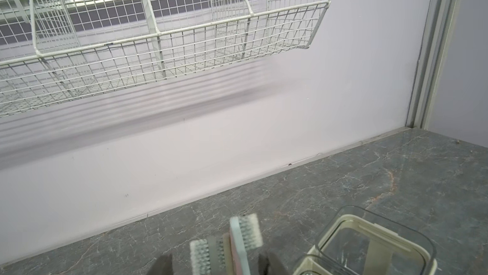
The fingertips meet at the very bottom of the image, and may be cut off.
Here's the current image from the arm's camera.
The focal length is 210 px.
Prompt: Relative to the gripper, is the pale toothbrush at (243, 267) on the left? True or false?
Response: false

